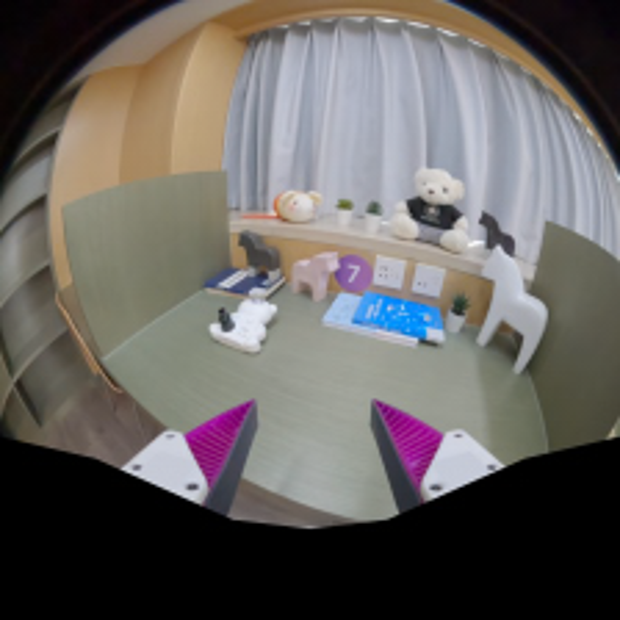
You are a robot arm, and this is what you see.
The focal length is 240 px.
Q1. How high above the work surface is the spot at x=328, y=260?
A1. 13.7cm

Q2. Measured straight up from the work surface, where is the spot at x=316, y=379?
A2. 0.0cm

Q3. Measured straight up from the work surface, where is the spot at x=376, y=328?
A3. 1.8cm

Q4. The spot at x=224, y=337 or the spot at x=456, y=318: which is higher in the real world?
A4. the spot at x=456, y=318

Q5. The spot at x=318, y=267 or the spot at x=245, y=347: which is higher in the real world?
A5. the spot at x=318, y=267

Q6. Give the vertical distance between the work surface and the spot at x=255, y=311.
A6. 5.1cm

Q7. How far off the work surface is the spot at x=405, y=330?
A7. 2.5cm

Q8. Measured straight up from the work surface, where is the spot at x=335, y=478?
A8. 0.0cm

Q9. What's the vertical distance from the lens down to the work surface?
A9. 33.4cm

